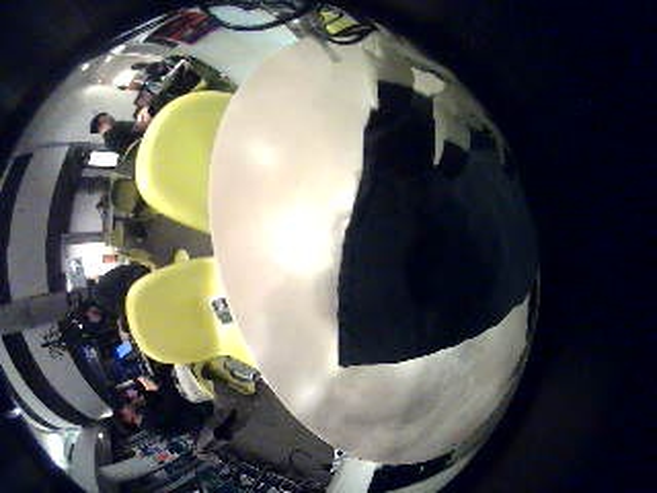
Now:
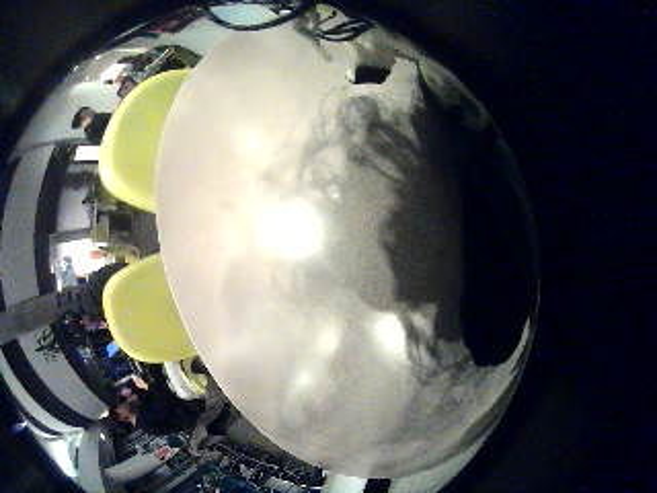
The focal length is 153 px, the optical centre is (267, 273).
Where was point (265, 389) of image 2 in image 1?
[300, 361]
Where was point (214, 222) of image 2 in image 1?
[271, 244]
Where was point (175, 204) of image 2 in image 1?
[234, 226]
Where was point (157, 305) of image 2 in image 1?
[178, 308]
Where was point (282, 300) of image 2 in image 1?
[317, 293]
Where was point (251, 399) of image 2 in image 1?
[286, 374]
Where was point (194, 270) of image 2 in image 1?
[251, 275]
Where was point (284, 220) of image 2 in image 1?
[320, 247]
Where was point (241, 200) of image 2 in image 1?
[292, 232]
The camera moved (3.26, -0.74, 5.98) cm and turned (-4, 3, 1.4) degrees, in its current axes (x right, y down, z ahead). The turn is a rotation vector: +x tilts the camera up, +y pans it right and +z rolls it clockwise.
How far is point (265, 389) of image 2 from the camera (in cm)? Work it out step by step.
In image 1: (300, 361)
Lens distortion: too large to triangulate
Estimated depth ~ 10.9 cm
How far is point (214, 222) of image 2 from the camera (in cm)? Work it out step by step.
In image 1: (271, 244)
Lens distortion: small
Without the rotation = (271, 244) rotated by (4, -3, -1.4) degrees = (262, 233)
Disparity in x = 262 - 214 = 48 px
Pixels from centre = 262 - 267 = -5 px
Depth = (focal length * move right - pixels from centre * move ahead) / disparity = (153 * 3.26 - (-5) * 5.98) / 48 = (498.78 - (-29.9)) / 48 = 528.68 / 48 = 11.0 cm
